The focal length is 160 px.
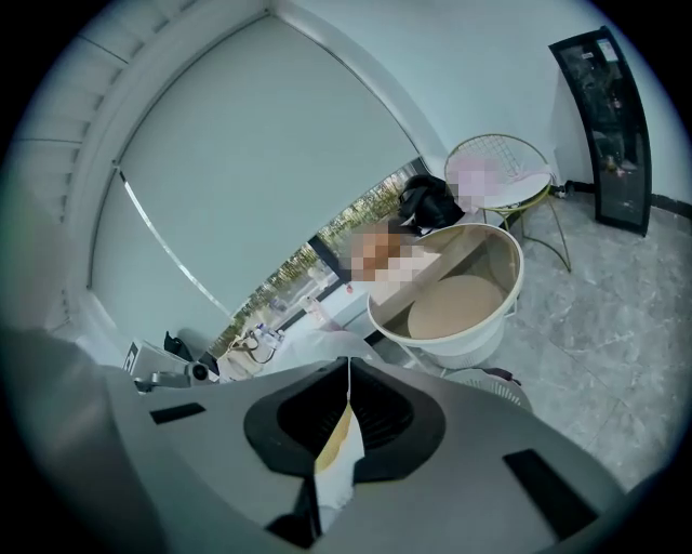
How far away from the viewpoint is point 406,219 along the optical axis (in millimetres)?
893

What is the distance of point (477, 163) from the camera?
0.56m

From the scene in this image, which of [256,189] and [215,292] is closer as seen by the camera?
[256,189]

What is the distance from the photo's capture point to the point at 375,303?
740 mm

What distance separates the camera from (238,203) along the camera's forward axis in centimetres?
82.9

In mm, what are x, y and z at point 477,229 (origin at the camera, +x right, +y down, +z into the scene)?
(583, -221, 604)

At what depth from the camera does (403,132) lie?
809mm

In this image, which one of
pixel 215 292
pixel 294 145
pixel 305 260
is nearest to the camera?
pixel 294 145

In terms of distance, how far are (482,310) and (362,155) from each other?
1033 mm

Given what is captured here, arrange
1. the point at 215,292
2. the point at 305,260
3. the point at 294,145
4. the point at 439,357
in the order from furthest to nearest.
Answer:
the point at 305,260, the point at 215,292, the point at 294,145, the point at 439,357

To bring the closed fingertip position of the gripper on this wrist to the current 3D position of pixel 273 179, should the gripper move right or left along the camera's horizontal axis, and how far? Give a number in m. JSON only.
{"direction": "left", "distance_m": 0.428}

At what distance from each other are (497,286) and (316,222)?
1003 millimetres

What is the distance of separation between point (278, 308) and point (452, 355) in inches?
56.46

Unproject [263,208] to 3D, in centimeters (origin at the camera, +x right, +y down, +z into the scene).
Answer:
(-50.3, -42.2, 86.5)

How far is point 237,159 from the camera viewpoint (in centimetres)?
73.2

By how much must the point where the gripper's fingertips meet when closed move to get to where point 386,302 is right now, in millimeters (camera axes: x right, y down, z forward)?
(209, 69, 724)

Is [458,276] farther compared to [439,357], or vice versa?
[458,276]

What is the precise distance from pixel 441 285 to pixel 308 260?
43.94 inches

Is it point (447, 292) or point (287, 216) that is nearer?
point (447, 292)

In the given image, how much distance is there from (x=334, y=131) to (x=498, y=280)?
1.17 m

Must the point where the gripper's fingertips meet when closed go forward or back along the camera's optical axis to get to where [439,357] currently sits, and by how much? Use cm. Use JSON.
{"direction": "forward", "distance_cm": 48.1}

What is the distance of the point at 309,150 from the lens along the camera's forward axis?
790mm

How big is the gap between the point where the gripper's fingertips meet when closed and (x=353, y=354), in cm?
57.9

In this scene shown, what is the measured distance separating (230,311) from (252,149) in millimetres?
1100

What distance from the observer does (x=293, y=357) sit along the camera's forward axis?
34.25 inches

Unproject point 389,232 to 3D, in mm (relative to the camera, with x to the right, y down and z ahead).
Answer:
(254, -284, 947)

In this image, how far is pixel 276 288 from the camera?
150.5cm
